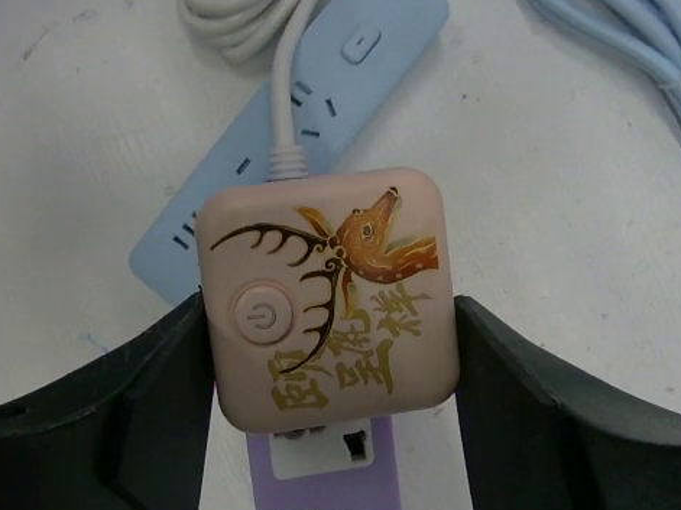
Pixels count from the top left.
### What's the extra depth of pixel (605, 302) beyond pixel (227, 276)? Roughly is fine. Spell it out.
thirteen centimetres

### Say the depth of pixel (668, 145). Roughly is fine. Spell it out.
twenty-six centimetres

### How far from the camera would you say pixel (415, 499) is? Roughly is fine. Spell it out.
twenty-six centimetres

